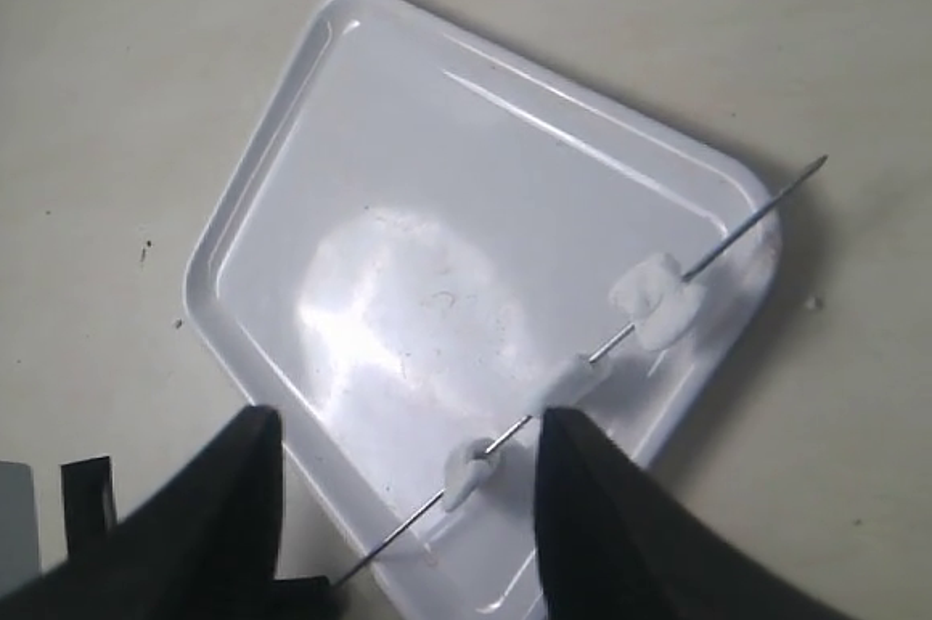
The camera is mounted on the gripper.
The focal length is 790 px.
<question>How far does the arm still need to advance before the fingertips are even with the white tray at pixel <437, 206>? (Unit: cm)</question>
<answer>21.2 cm</answer>
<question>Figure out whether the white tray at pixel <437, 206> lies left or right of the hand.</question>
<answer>right</answer>
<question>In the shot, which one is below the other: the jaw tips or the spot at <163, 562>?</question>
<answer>the spot at <163, 562></answer>
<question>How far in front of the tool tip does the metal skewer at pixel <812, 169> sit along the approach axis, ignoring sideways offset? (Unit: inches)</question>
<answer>5.0 in</answer>
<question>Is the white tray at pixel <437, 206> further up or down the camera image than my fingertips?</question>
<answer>up</answer>
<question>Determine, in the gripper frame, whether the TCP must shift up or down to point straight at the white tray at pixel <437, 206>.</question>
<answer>down</answer>
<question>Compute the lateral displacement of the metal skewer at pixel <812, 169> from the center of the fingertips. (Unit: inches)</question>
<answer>right by 4.7 in</answer>
